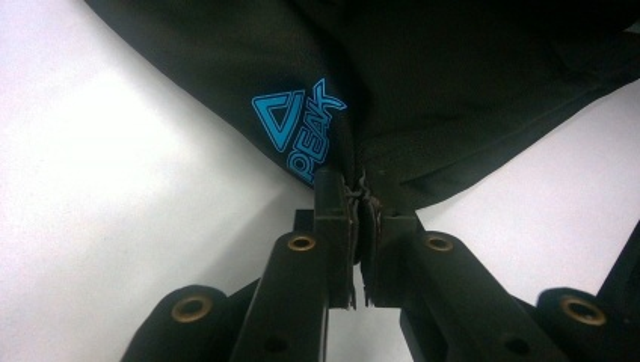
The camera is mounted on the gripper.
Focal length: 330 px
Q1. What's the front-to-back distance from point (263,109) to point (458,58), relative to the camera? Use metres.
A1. ~0.044m.

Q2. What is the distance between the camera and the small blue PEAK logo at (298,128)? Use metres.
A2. ~0.109m.

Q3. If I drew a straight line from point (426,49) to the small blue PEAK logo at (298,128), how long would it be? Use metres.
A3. ~0.086m.

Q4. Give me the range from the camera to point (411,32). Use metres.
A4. ~0.158m.

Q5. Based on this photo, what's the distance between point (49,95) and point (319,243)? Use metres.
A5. ~0.140m.

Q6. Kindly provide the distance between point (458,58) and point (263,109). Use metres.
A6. ~0.102m.

